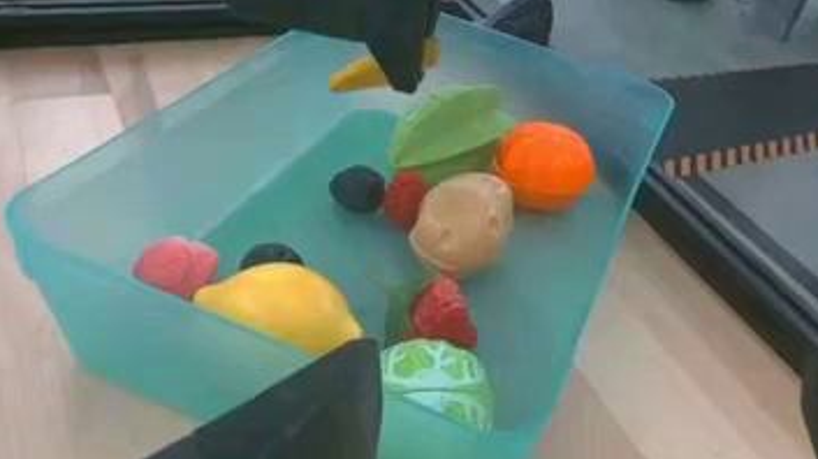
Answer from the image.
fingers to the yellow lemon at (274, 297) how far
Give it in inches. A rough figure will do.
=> Approx. 8 in.
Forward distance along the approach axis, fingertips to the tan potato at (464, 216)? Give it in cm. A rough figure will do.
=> Approx. 23 cm.
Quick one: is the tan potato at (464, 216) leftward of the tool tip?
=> Yes.
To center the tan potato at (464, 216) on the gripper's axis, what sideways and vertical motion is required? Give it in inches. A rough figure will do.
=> Left: 1 in and down: 2 in.
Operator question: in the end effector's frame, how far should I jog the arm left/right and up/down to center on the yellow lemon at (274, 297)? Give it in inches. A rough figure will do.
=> Left: 4 in and down: 2 in.
